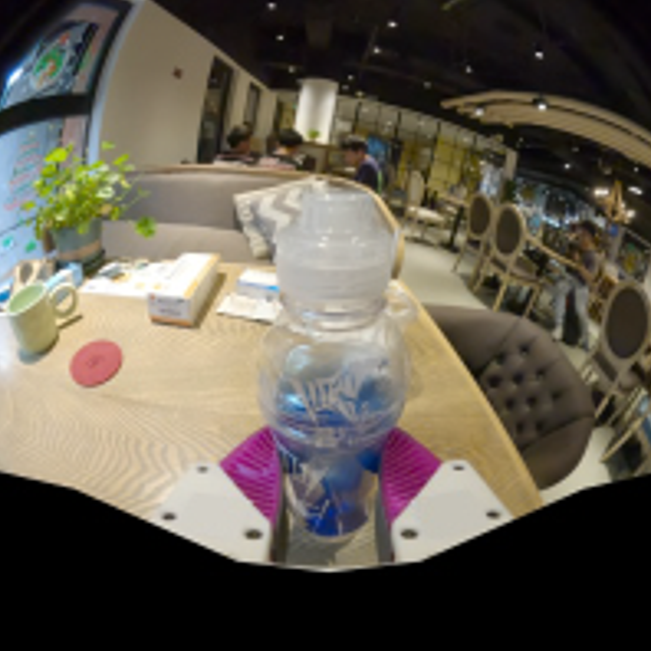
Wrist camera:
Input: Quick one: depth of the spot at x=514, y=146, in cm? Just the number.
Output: 455.2
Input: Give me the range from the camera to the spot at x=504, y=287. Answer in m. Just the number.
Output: 2.222
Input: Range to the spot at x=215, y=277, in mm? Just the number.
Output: 495
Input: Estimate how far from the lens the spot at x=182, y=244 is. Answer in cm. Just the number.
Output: 115.6
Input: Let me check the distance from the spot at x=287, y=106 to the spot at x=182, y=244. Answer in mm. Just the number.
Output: 5886
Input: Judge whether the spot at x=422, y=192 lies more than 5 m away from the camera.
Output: no
